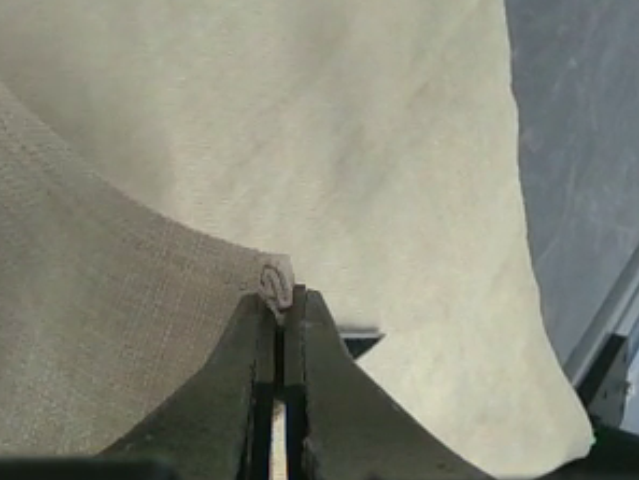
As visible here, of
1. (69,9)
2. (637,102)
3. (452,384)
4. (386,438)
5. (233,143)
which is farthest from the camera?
(637,102)

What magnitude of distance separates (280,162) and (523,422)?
22.7 cm

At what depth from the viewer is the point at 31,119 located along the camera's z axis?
14.3cm

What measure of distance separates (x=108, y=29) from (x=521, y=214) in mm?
242

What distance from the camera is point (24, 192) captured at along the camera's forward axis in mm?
145

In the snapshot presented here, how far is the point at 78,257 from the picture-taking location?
0.154 meters

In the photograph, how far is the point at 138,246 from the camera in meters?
0.160

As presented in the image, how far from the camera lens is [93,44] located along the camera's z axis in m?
0.156

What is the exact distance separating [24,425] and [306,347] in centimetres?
6.5

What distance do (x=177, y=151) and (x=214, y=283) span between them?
0.036m

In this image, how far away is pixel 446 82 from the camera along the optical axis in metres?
0.284

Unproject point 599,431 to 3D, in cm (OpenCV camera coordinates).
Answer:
(15.5, 10.6, 47.7)

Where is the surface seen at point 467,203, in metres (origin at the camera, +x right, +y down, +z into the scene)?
(0.055, -0.014, 0.315)

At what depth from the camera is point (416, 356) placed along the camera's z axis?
0.992 ft

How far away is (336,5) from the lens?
221mm

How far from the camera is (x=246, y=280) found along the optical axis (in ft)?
0.514

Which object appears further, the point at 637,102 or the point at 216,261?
the point at 637,102

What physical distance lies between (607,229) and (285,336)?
415 millimetres

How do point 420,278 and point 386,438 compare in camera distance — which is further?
point 420,278

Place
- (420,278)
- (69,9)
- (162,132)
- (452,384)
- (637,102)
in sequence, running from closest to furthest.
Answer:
(69,9), (162,132), (420,278), (452,384), (637,102)

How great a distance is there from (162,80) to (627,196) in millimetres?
419

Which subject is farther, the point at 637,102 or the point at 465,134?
the point at 637,102

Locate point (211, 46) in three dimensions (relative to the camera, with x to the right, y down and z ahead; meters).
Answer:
(-0.024, -0.043, 0.184)
